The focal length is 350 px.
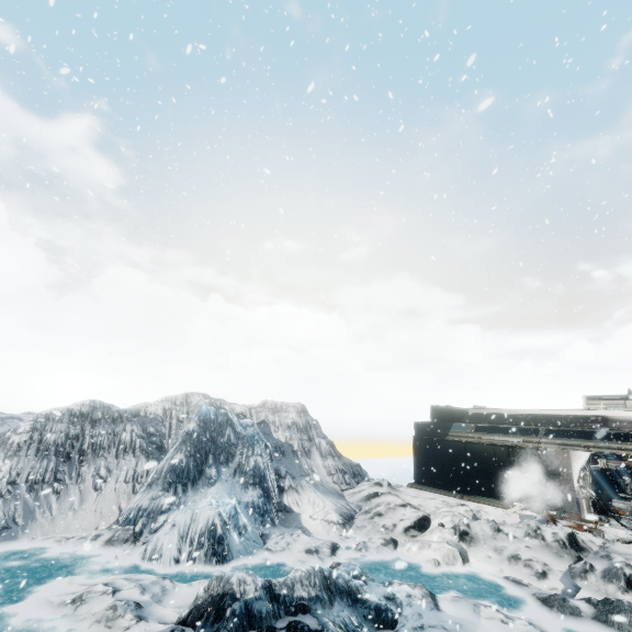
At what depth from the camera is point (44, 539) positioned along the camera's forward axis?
1299 centimetres

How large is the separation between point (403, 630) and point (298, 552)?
5.36m

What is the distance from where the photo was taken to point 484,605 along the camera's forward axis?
10019 millimetres

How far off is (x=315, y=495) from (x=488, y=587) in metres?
8.59

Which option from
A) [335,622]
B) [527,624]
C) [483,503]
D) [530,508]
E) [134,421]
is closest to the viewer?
[335,622]

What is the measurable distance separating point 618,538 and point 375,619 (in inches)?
444

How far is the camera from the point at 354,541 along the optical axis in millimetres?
14640

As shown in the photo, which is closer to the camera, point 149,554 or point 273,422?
point 149,554

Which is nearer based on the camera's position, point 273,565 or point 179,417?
point 273,565

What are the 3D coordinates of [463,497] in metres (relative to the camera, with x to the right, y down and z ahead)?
(7.71, 9.68, 18.96)

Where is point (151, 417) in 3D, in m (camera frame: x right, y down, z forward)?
(-10.04, 6.31, 21.12)

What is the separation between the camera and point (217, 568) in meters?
11.5

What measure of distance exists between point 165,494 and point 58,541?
3871 mm

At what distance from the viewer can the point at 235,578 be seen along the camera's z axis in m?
8.53

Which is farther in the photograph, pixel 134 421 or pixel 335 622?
pixel 134 421

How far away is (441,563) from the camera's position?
41.7 feet

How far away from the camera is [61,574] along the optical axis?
1085cm

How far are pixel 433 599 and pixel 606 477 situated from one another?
18.3m

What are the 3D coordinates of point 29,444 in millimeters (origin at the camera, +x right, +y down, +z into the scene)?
(-13383, 6097, 15939)

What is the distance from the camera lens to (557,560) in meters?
12.4

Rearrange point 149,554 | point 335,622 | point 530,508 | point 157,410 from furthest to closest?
point 157,410
point 530,508
point 149,554
point 335,622

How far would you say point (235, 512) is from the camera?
564 inches

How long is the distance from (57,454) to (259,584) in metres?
13.5
